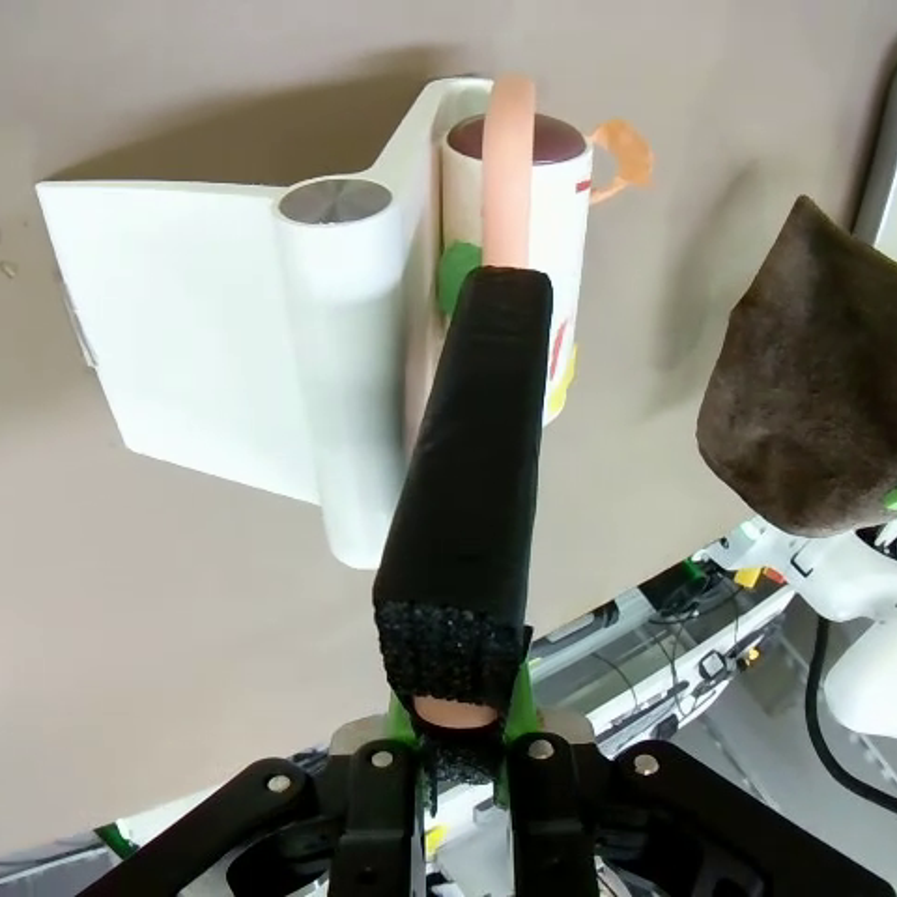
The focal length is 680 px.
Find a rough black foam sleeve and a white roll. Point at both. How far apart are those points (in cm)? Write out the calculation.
Rough black foam sleeve: at (449, 589), depth ≈ 8.4 cm
White roll: at (341, 247), depth ≈ 12.4 cm
Gap across the image ≈ 5.9 cm
Depth gap = 12.4 - 8.4 = 4.0 cm
Straight-line distance = sqrt(gap across the image^2 + depth gap^2) = sqrt(5.9^2 + 4.0^2) = 7.1 cm
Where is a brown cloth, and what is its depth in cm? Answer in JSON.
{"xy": [853, 374], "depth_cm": 25.4}
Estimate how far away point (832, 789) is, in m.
2.422
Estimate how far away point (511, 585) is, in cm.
8.6
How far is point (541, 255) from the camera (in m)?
0.186
